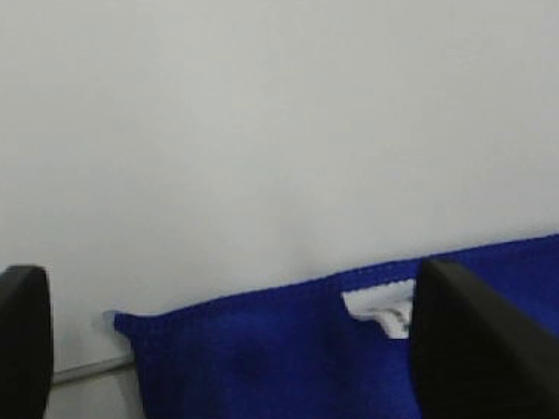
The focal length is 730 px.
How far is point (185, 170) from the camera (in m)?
0.224
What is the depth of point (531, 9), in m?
0.300
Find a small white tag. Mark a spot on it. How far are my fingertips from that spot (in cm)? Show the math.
Where the fingertips would meet: at (228, 316), depth: about 12.1 cm
Small white tag: at (379, 309), depth: about 20.6 cm
Forward = object depth - fingertip depth = 20.6 - 12.1 = 8.5 cm
Right of the fingertips: about 4.2 cm
Down from the fingertips: about 2.0 cm
Straight-line distance = sqrt(forward^2 + right^2 + down^2) = sqrt(8.5^2 + 4.2^2 + 2.0^2) = 9.7 cm
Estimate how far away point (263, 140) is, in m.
0.236
